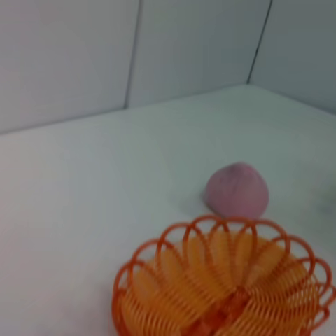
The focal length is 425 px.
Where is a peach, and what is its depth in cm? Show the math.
Location: (237, 191)
Edges: (205, 187), (268, 192)
Size in pixels = sqrt((268 - 205)**2 + (192 - 187)**2) = 63 px
Actual size ~ 6.3 cm
Distance = focal length * actual size / size in pixels = 425 * 6.3 / 63 = 42.5 cm
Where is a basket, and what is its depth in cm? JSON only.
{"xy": [224, 284], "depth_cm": 32.8}
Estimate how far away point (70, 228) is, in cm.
36.1
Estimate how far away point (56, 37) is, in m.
0.476
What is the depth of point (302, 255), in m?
0.397
